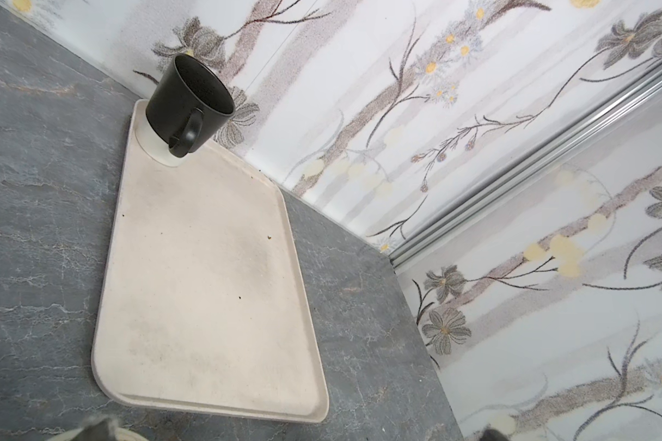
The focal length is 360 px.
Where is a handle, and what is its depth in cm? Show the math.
Pixel: (180, 145)
Edges: (173, 155), (202, 114)
Size in pixels = √((202 - 173)² + (155 - 114)²) = 50 px
True size ≈ 5.3 cm
Depth = focal length × true size / size in pixels = 360 × 5.3 / 50 = 38.2 cm
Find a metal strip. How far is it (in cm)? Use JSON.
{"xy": [583, 131], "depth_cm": 77.3}
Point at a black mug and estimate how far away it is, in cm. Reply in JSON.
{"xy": [191, 101], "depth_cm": 39.7}
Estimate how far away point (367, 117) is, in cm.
68.5
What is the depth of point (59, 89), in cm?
40.3
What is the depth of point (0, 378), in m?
0.229
